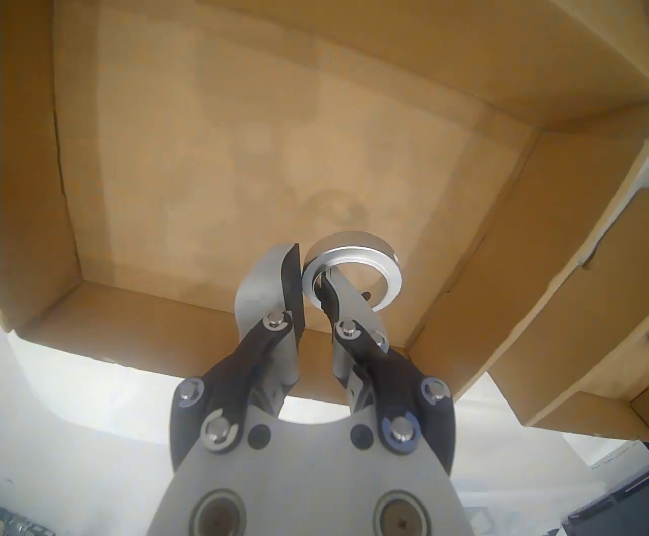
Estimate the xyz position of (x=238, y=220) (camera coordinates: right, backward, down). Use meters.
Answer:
(-0.056, -0.175, -0.035)

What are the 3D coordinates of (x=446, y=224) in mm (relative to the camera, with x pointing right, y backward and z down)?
(98, -178, -32)

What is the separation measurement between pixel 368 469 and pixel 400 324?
181 mm

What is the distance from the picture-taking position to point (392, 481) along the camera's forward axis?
49 mm

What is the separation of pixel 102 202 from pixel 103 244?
0.035m

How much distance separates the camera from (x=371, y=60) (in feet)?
0.433

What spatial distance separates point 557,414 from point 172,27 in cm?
45.0

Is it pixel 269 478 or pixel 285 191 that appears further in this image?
pixel 285 191

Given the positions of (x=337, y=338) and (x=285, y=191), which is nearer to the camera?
(x=337, y=338)

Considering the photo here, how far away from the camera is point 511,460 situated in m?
0.378

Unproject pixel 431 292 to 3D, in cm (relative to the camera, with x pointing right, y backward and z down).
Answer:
(9.9, -20.4, 2.1)

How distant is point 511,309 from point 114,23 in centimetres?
28.4

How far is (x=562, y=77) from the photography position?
10.1 centimetres

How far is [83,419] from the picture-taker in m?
0.298

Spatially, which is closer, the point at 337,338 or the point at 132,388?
the point at 337,338

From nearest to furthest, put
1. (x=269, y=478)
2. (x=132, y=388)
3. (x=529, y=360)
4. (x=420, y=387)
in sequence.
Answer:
(x=269, y=478)
(x=420, y=387)
(x=529, y=360)
(x=132, y=388)

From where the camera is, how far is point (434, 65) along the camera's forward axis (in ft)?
0.414

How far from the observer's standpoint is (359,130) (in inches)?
5.89

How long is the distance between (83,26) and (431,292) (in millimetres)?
294

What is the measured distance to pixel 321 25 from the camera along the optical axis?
0.119m

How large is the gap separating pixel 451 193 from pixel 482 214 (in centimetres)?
3.2

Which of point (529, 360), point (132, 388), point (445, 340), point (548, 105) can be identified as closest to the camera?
point (548, 105)

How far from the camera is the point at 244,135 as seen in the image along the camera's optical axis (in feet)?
0.490
